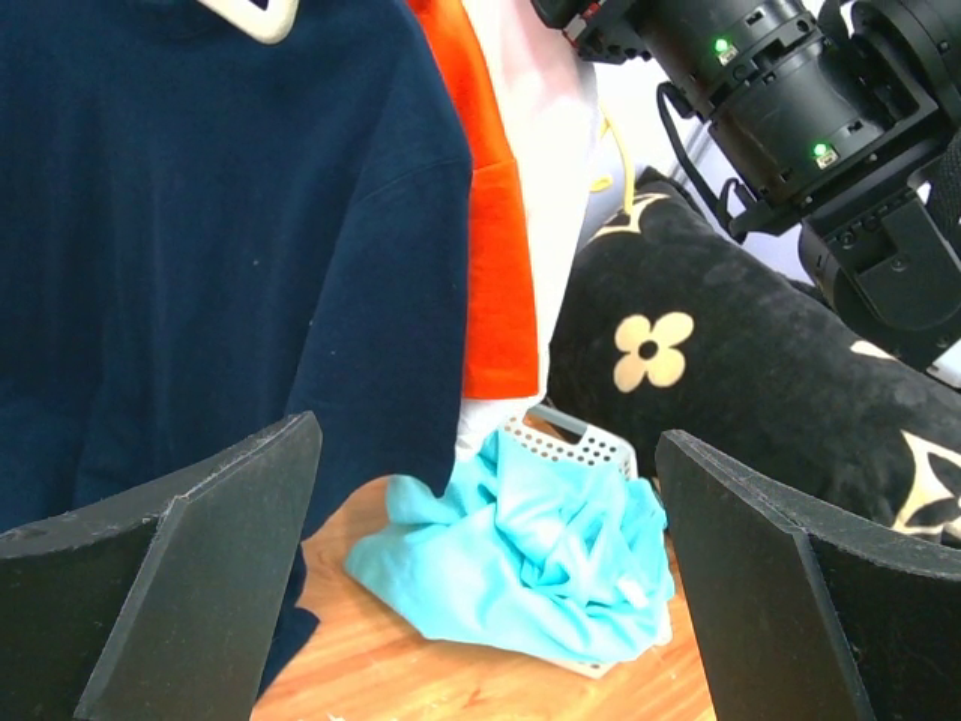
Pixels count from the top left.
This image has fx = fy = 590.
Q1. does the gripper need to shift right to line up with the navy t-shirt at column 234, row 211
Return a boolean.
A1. False

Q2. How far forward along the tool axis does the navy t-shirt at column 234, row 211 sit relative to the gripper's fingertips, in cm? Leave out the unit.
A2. 19.5

